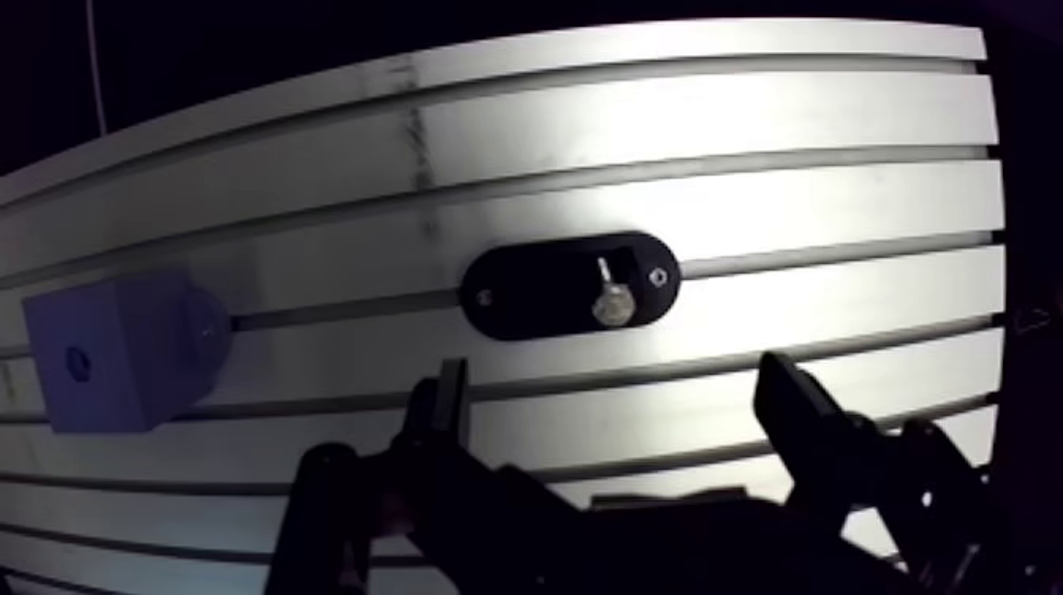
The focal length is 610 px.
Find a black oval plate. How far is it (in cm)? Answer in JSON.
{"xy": [540, 293], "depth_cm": 27.5}
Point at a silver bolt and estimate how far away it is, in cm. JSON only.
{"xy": [608, 304], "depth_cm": 24.0}
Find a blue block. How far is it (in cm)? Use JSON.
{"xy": [121, 352], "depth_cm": 24.3}
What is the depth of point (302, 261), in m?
0.301
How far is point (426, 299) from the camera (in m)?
0.304
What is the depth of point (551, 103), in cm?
27.8
